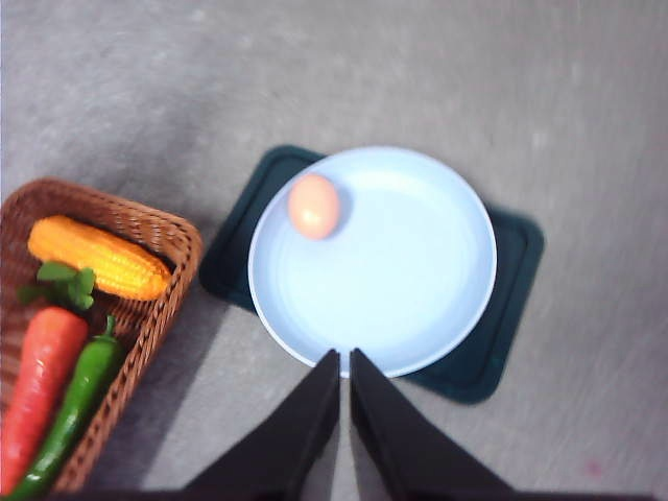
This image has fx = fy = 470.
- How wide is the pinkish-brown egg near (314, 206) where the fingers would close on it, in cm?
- ~4.3 cm.
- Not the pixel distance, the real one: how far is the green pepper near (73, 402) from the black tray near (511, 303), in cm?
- ~33.4 cm.
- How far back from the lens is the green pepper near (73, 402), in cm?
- ~34.2 cm.
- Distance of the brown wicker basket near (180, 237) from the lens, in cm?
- ~37.4 cm.
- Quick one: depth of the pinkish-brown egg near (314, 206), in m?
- ~0.386 m.
